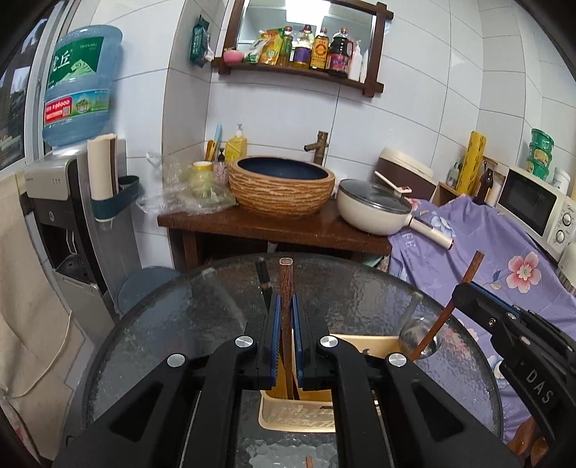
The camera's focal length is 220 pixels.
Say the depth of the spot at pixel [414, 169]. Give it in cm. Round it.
79 cm
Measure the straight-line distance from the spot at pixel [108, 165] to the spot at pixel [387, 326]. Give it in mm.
769 mm
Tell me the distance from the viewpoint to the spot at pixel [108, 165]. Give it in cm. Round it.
41 cm
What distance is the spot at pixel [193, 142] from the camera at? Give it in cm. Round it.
82 cm
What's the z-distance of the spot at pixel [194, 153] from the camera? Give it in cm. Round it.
86 cm
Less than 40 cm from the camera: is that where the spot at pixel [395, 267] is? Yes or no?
no
